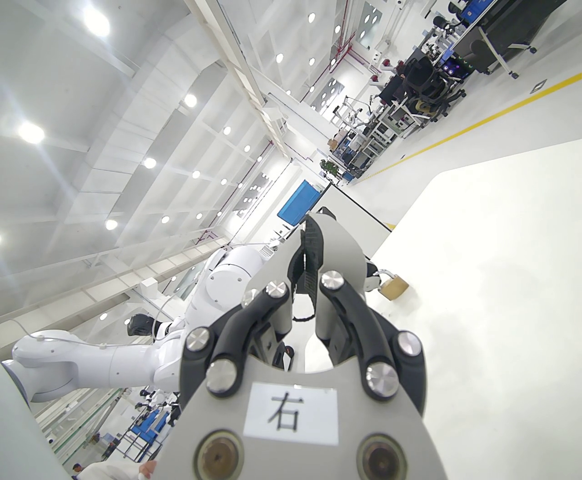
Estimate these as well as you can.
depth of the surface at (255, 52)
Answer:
440.4 cm.
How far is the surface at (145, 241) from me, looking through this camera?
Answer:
516.4 cm.
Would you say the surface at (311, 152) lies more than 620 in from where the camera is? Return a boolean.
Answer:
False
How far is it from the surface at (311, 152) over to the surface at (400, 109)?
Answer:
273.7 cm.
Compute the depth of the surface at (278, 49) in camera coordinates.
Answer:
485.9 cm.
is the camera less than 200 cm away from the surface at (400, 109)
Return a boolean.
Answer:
False
